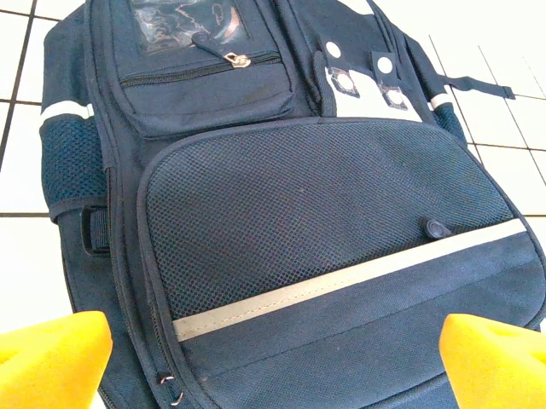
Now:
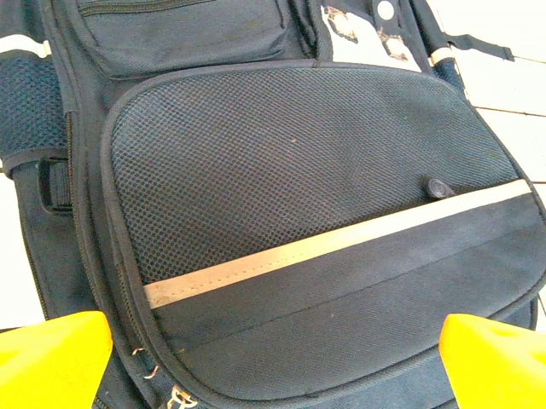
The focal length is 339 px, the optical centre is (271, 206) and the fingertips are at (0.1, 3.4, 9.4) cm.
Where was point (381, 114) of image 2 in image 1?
[381, 162]
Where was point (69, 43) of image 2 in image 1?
[110, 109]
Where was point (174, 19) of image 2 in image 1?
[198, 87]
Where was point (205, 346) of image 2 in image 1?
[224, 375]
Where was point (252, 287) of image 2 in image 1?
[266, 322]
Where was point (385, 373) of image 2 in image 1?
[387, 403]
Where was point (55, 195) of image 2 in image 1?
[94, 239]
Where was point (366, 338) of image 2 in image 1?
[369, 370]
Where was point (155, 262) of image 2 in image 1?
[182, 300]
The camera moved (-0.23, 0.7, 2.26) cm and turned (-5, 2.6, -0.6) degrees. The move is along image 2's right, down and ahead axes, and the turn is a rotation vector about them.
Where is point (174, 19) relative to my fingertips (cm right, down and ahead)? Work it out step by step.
Match in image 1: (198, 87)
Lens distortion: small
Corrected for the turn = (198, 87) rotated by (5, -2.6, 0.6) degrees = (180, 50)
Parallax in y = 50 - 19 = 31 px
Pixels from centre = 50 - 206 = -156 px
Depth = (focal length · move down - pixels from centre · move ahead) / parallax = (339 · 0.7 - (-156) · 2.26) / 31 = (237.3 - (-352.56)) / 31 = 589.86 / 31 = 19.0 cm
Right of the camera = (x - centre x) · depth / focal length = (174 - 271) · 19.0 / 339 = -5.4 cm
Down from the camera = (y - centre y) · depth / focal length = (19 - 206) · 19.0 / 339 = -10.5 cm
From the fingertips = (right, down, depth) - fingertips = (-5.4, -10.5, 19.0) - (0.1, 3.4, 9.4) = (-5.5, -13.9, 9.6) cm
Would closing now pinch that exact spot? no
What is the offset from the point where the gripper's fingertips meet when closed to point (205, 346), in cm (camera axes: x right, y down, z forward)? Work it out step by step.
Match in image 1: (224, 375)
Lens distortion: small
Corrected for the turn = (224, 375) rotated by (5, -2.6, 0.6) degrees = (209, 340)
Parallax in y = 340 - 346 = -6 px, too small to triangulate
Depth ≈ 12.7 cm
Right of the camera = (x - centre x) · depth / focal length = (205 - 271) · 12.7 / 339 = -2.5 cm
Down from the camera = (y - centre y) · depth / focal length = (346 - 206) · 12.7 / 339 = 5.2 cm
From the fingertips = (right, down, depth) - fingertips = (-2.5, 5.2, 12.7) - (0.1, 3.4, 9.4) = (-2.6, 1.8, 3.3) cm
Would closing now pinch that exact spot? no
